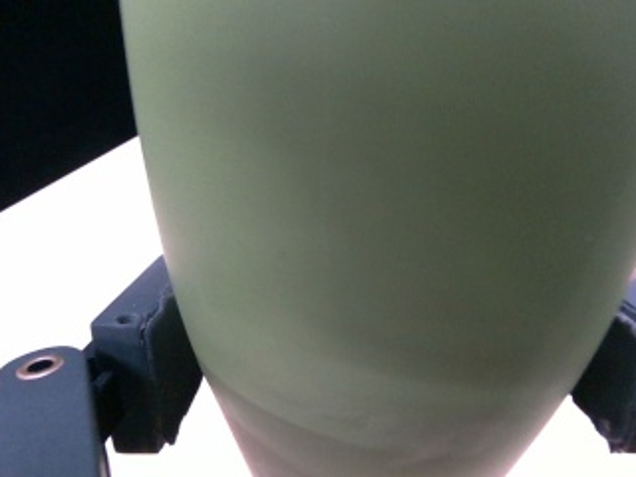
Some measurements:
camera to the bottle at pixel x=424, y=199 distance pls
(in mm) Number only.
42
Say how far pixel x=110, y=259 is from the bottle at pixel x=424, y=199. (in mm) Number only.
399
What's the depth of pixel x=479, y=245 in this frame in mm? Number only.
45
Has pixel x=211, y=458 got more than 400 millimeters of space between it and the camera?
no
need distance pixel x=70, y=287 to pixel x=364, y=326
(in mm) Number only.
382
